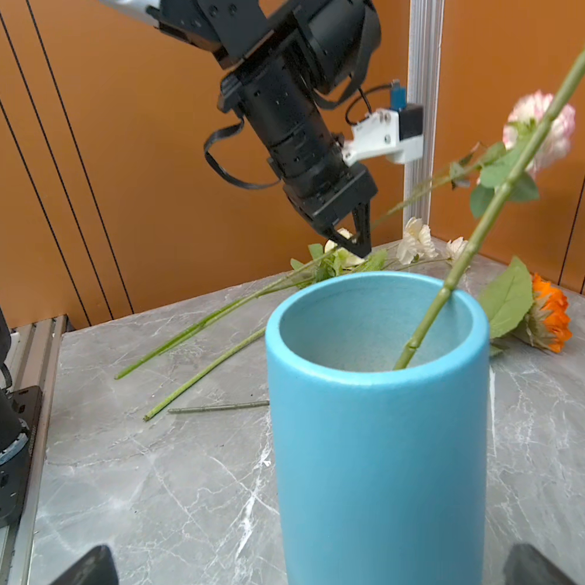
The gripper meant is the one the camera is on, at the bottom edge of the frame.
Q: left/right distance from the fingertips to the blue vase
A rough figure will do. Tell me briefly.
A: Should be 2 cm right.
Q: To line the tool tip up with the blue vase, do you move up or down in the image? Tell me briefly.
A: Looks like up.
